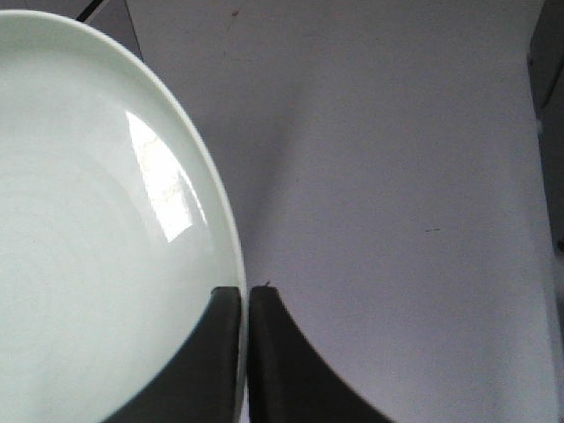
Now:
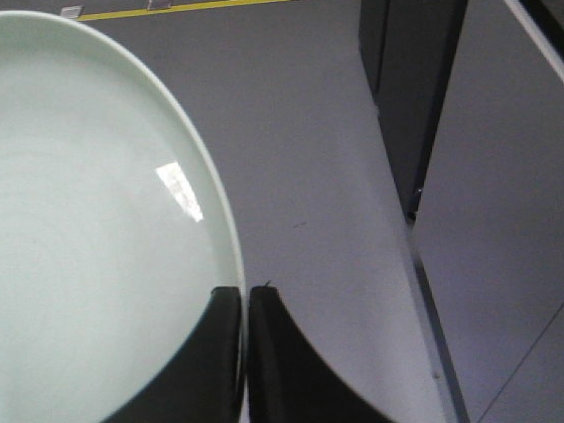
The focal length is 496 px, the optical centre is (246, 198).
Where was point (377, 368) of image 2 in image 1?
[496, 395]
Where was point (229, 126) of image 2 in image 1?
[371, 117]
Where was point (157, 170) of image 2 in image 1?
moved
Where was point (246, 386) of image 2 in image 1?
on the gripper
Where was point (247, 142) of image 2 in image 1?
[388, 137]
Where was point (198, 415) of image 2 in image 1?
on the gripper
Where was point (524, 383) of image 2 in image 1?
out of view
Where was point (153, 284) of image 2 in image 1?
moved
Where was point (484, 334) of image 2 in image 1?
out of view
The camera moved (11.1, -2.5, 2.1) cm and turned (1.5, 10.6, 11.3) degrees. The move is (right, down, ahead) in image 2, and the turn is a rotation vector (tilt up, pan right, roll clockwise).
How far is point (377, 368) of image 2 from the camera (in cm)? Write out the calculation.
Same point in image 1: (496, 395)
Lens distortion: small
Corrected for the turn = (496, 395) rotated by (-1.5, -10.6, -11.3) degrees = (423, 353)
Parallax in x = 423 − 377 = 46 px
Pixels from centre = 423 − 246 = 177 px
Depth = (focal length × move right − pixels from centre × move ahead) / parallax = (496 × 11.1 − 177 × 2.1) / 46 = (5505.6 − 371.7) / 46 = 5133.9 / 46 = 111.6 cm
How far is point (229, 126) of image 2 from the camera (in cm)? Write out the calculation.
Same point in image 1: (371, 117)
Lens distortion: small
Corrected for the turn = (371, 117) rotated by (-1.5, -10.6, -11.3) degrees = (261, 119)
Parallax in x = 261 − 229 = 32 px
Pixels from centre = 261 − 246 = 15 px
Depth = (focal length × move right − pixels from centre × move ahead) / parallax = (496 × 11.1 − 15 × 2.1) / 32 = (5505.6 − 31.5) / 32 = 5474.1 / 32 = 171.1 cm
